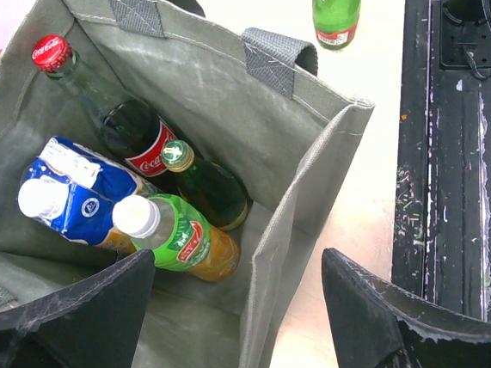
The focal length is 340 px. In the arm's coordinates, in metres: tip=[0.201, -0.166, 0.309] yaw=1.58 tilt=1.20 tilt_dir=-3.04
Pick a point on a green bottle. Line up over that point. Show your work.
Green bottle: pixel (211, 189)
Going straight down, the gripper lands at: (249, 265)
Offset right in the picture: about -0.076 m
Offset up in the picture: about 0.108 m
Picture right, in the arm's axes = (cos(yaw), sin(yaw)) = (cos(1.58), sin(1.58)) = (-0.009, 1.000)
Picture up, in the arm's axes = (-sin(yaw), cos(yaw)) = (-1.000, -0.009)
Move = offset right * picture right + offset up * picture up = -0.076 * (-0.009, 1.000) + 0.108 * (-1.000, -0.009) = (-0.107, -0.077) m
New position = tip + move = (0.201, -0.166) + (-0.107, -0.077) = (0.094, -0.243) m
Distance to move = sqrt((-0.107)^2 + (-0.077)^2) = 0.132 m
Lined up before the move (within 0.02 m)? 0.132 >= 0.02, so no
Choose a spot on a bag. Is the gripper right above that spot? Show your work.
Bag: pixel (244, 96)
Going straight down, the gripper lands at: (249, 265)
Offset right in the picture: about -0.014 m
Offset up in the picture: about 0.134 m
Picture right, in the arm's axes = (cos(yaw), sin(yaw)) = (cos(1.58), sin(1.58)) = (-0.009, 1.000)
Picture up, in the arm's axes = (-sin(yaw), cos(yaw)) = (-1.000, -0.009)
Move = offset right * picture right + offset up * picture up = -0.014 * (-0.009, 1.000) + 0.134 * (-1.000, -0.009) = (-0.134, -0.015) m
New position = tip + move = (0.201, -0.166) + (-0.134, -0.015) = (0.067, -0.181) m
Distance to move = sqrt((-0.134)^2 + (-0.015)^2) = 0.135 m
Lined up (within 0.02 m)? 0.135 >= 0.02, so no
